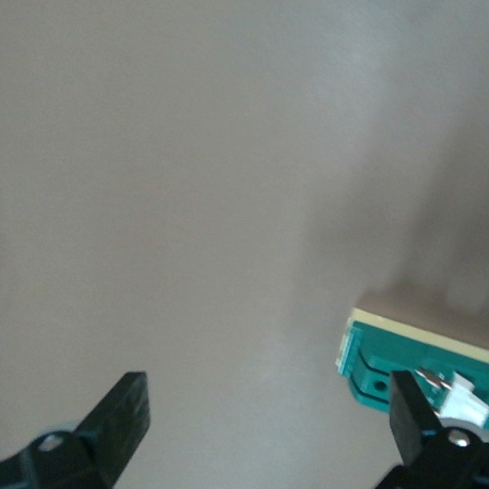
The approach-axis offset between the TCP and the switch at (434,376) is 9 centimeters.
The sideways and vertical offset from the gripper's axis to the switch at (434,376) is 10 centimeters to the right and 4 centimeters down.
